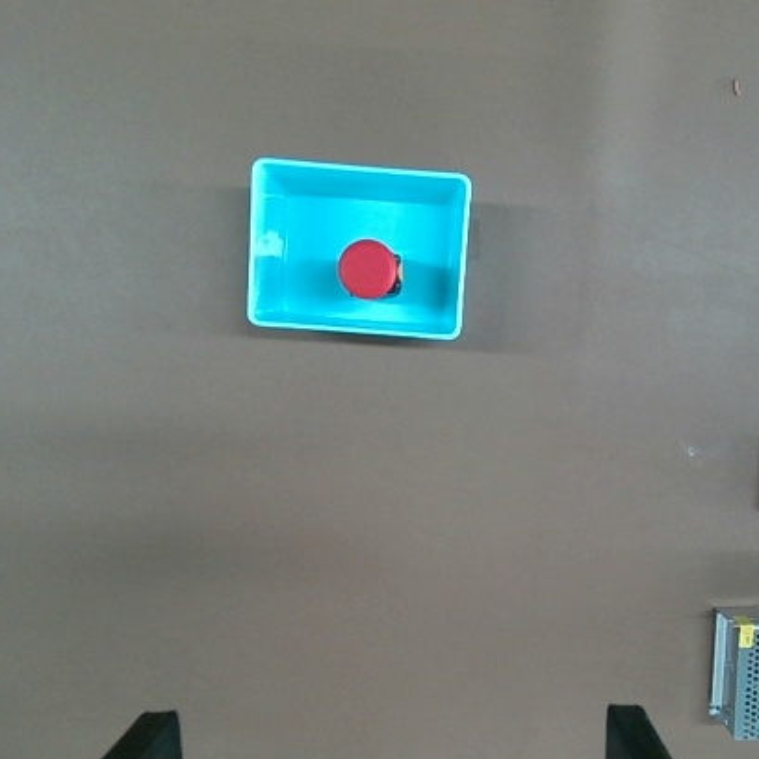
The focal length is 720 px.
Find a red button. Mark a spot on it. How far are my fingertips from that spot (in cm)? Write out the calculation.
Where the fingertips would meet: at (398, 725), depth ≈ 16.4 cm
Red button: at (370, 268), depth ≈ 47.0 cm
Forward = object depth − fingertip depth = 47.0 − 16.4 = 30.6 cm
Right of the fingertips ≈ -3.8 cm
Down from the fingertips ≈ -18.3 cm
Distance = √(forward² + right² + down²) = √(30.6² + (-3.8)² + (-18.3)²) = 35.9 cm
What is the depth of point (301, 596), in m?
0.587
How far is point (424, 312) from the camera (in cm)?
55.3
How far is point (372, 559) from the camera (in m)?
0.584
